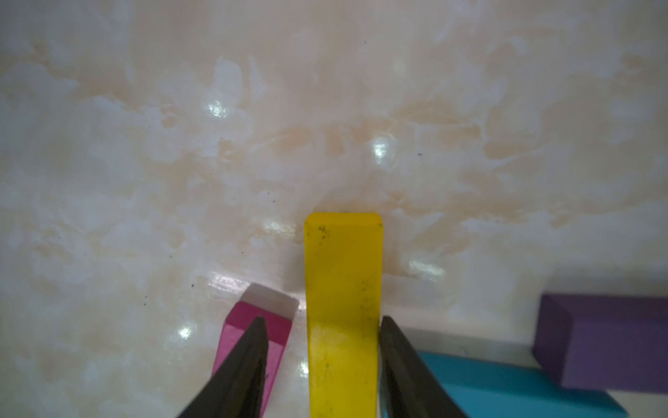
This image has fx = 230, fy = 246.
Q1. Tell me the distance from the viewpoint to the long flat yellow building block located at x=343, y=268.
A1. around 8.5 centimeters

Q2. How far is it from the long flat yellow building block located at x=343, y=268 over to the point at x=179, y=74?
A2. around 9.9 centimeters

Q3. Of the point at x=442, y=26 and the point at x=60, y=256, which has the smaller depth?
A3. the point at x=442, y=26

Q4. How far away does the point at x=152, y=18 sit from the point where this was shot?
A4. around 9.4 centimeters

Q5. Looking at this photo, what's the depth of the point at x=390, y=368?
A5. around 8.1 centimeters

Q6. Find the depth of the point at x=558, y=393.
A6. around 9.6 centimeters

